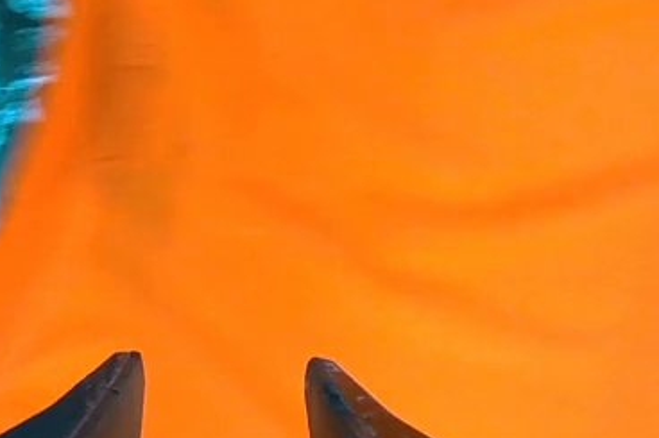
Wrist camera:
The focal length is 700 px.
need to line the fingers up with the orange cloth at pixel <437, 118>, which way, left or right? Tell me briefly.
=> I'm going with right.
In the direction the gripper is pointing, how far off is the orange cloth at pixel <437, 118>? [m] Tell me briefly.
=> Approx. 0.113 m.
